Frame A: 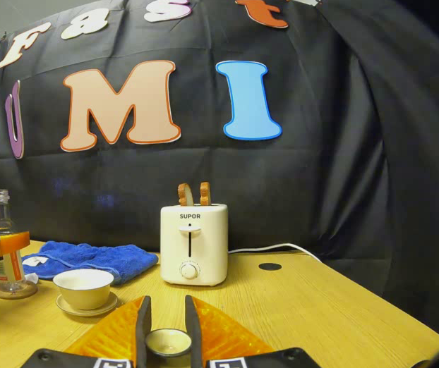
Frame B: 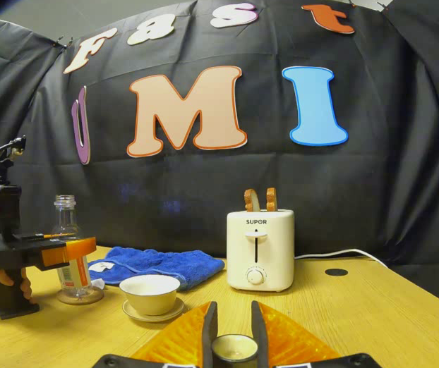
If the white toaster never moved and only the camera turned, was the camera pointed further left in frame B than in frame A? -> yes
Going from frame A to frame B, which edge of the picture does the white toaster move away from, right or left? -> left
